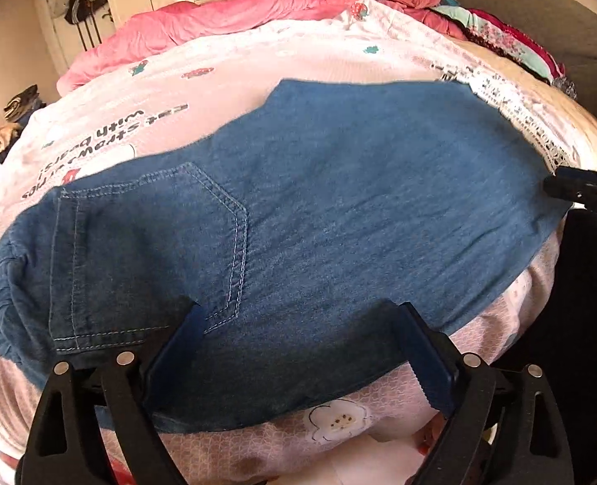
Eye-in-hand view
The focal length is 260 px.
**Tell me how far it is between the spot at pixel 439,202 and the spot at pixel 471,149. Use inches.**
roughly 3.1 inches

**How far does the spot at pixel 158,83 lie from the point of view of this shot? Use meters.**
Depth: 0.312 meters.

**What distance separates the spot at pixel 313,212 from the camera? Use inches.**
The camera is 5.0 inches from the spot at pixel 313,212.

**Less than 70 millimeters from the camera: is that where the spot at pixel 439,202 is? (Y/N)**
N.

